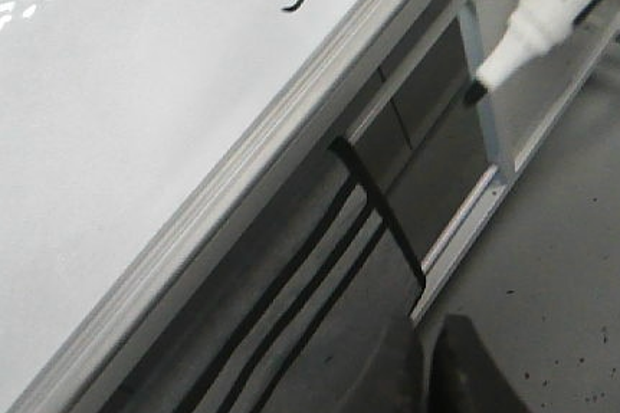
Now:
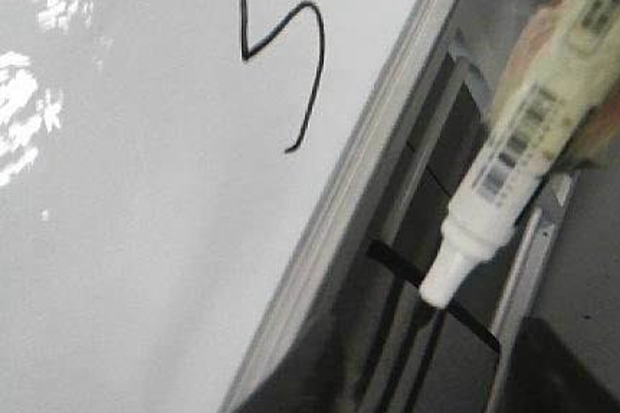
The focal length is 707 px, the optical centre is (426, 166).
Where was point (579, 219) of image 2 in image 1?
[526, 200]
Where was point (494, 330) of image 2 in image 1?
[423, 265]
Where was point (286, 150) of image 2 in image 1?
[284, 9]
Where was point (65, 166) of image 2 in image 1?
out of view
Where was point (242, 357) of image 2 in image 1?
[198, 185]
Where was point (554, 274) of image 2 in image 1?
[490, 245]
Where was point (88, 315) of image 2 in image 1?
[67, 101]
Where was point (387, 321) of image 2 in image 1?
[331, 214]
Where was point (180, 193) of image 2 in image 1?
[177, 17]
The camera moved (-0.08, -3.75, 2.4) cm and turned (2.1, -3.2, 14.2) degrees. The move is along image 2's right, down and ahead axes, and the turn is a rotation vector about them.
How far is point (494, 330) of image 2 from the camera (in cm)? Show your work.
Match in image 1: (423, 265)
Lens distortion: small
Without the rotation = (423, 265) rotated by (-2.1, 3.2, -14.2) degrees = (490, 284)
Disparity in y = 284 − 330 = -46 px
Pixels from centre = 284 − 166 = 118 px
Depth = (focal length × move down − pixels from centre × move ahead) ÷ disparity = (707 × (-3.75) − 118 × 2.4) ÷ (-46) = (-2651.25 − 283.2) ÷ (-46) = -2934.45 ÷ (-46) = 63.8 cm
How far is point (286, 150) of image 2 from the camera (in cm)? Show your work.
Match in image 1: (284, 9)
Lens distortion: small
Without the rotation = (284, 9) rotated by (-2.1, 3.2, -14.2) degrees = (295, 71)
Disparity in y = 71 − 150 = -79 px
Pixels from centre = 71 − 166 = -95 px
Depth = (focal length × move down − pixels from centre × move ahead) ÷ disparity = (707 × (-3.75) − (-95) × 2.4) ÷ (-79) = (-2651.25 − (-228)) ÷ (-79) = -2423.25 ÷ (-79) = 30.7 cm
